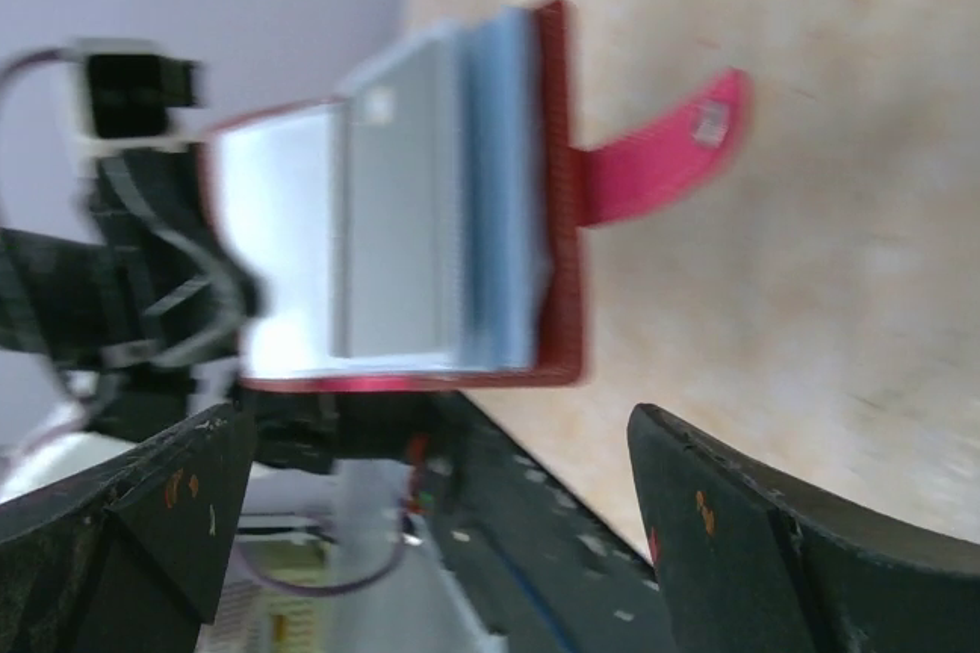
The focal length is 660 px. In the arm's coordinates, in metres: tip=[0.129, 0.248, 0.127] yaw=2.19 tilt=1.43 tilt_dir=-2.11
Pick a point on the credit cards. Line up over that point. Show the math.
Credit cards: pixel (446, 216)
Going straight down, the gripper lands at: (833, 436)
Error right in the image ≈ -0.018 m
Error up in the image ≈ 0.059 m
Image right, in the arm's axes = (cos(yaw), sin(yaw)) = (cos(2.19), sin(2.19)) = (-0.580, 0.814)
Image up, in the arm's axes = (-sin(yaw), cos(yaw)) = (-0.814, -0.580)
Move = error right × image right + error up × image up = -0.018 × (-0.580, 0.814) + 0.059 × (-0.814, -0.580) = (-0.038, -0.049) m
New position = tip + move = (0.129, 0.248) + (-0.038, -0.049) = (0.091, 0.199) m
Length of the move = √((-0.038)² + (-0.049)²) = 0.062 m
Lined up already (within 0.02 m)? 0.062 ≥ 0.02, so no
